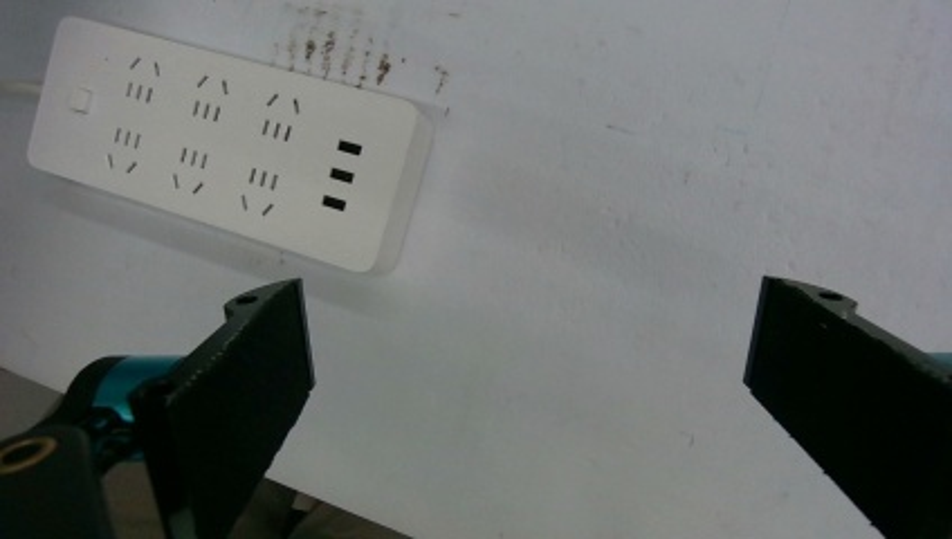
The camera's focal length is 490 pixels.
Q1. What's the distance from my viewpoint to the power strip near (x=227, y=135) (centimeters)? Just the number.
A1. 24.8

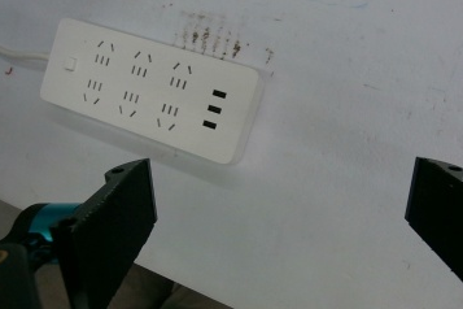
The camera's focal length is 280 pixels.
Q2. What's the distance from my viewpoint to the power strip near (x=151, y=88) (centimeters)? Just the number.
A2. 25.8

